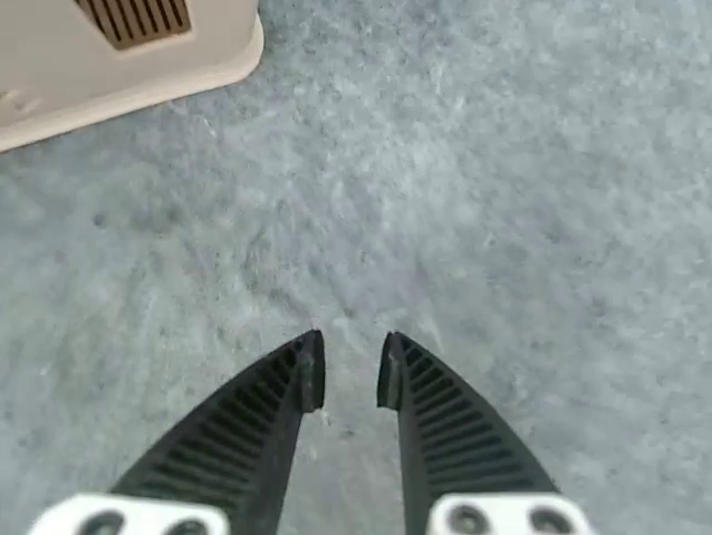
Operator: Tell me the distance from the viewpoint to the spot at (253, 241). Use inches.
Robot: 8.5in
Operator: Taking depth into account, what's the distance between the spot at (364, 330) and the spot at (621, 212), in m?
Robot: 0.142m
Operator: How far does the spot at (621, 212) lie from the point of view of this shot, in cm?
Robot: 25.1cm
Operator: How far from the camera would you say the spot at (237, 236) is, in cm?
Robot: 21.3cm
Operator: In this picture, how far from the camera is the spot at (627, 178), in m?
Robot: 0.250m
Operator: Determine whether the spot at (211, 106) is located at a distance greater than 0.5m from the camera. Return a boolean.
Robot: false
